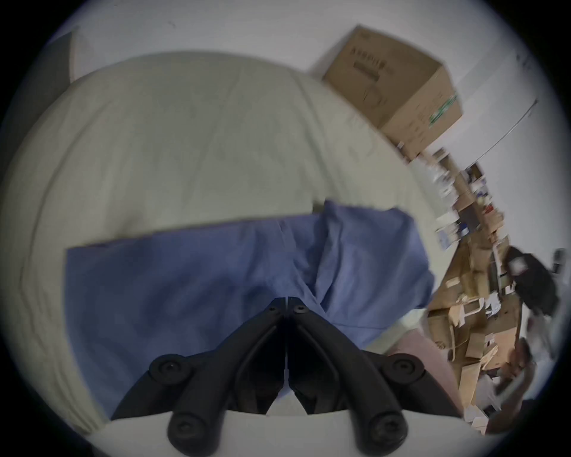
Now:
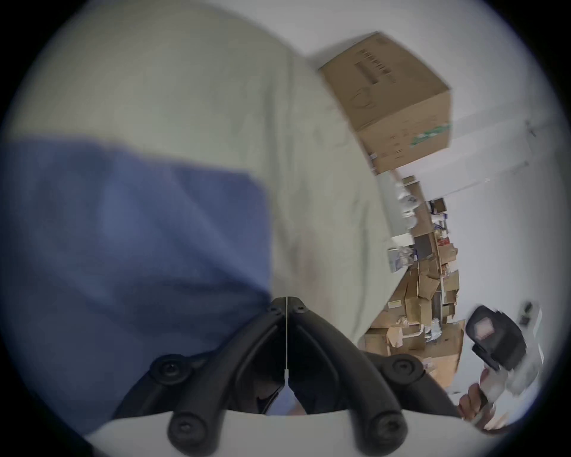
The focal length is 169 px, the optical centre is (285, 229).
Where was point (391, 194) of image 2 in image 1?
[426, 178]
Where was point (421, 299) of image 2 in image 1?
[477, 272]
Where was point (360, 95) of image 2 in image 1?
[370, 92]
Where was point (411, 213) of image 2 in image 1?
[449, 190]
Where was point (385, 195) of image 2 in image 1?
[420, 181]
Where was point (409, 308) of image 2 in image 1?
[467, 284]
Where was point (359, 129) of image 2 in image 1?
[381, 126]
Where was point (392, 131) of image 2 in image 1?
[409, 118]
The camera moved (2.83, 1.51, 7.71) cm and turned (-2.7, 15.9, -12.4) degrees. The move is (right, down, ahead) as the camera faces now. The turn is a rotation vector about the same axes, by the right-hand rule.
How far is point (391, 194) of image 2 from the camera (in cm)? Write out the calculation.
In image 1: (426, 178)
Lens distortion: too large to triangulate
Depth ≈ 56.6 cm
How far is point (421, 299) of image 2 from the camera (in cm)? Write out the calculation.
In image 1: (477, 272)
Lens distortion: too large to triangulate
Depth ≈ 107.6 cm
